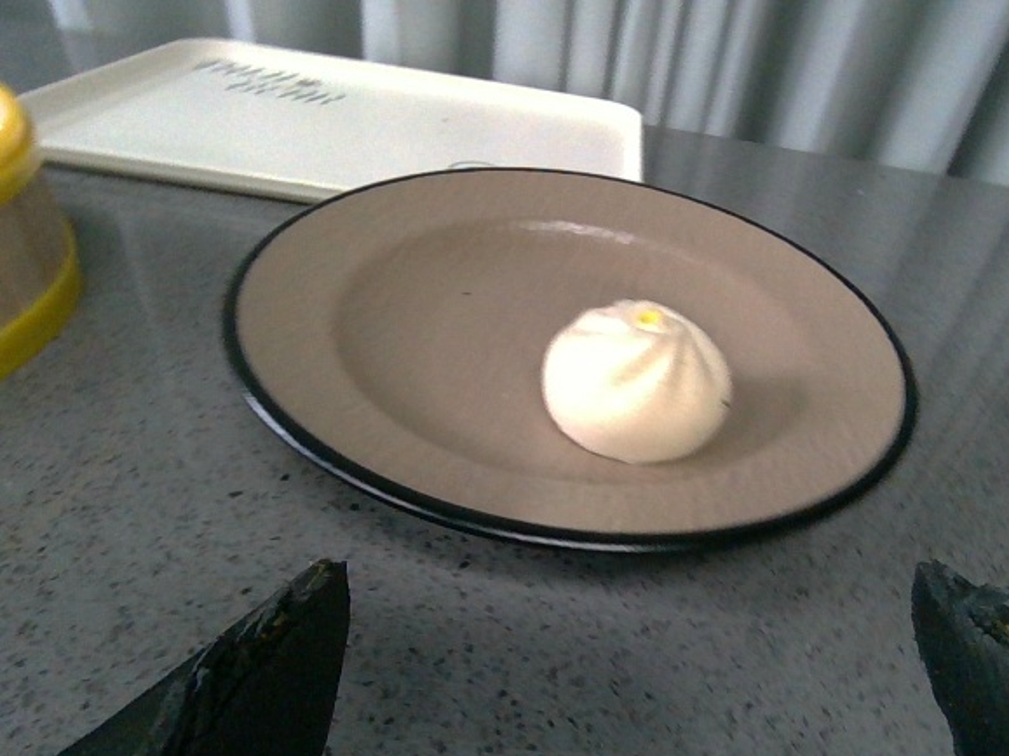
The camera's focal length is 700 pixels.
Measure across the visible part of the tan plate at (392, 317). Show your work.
True size ≈ 20.6 cm
Edges: (225, 314), (913, 404)
Size in the image = √((913 - 225)² + (404 - 314)²) = 694 px
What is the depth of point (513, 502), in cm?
16.0
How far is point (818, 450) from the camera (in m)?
0.194
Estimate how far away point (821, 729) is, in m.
0.173
